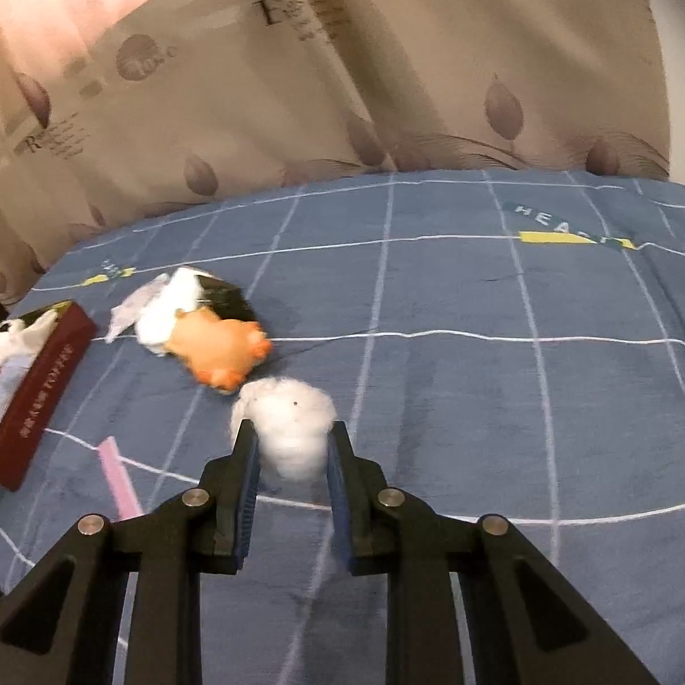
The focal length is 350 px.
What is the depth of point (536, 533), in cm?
12.3
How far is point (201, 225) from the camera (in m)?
0.479
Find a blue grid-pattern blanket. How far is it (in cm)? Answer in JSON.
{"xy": [563, 388], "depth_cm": 17.0}
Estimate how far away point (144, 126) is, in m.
0.433
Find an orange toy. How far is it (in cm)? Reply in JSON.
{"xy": [220, 352], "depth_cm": 23.2}
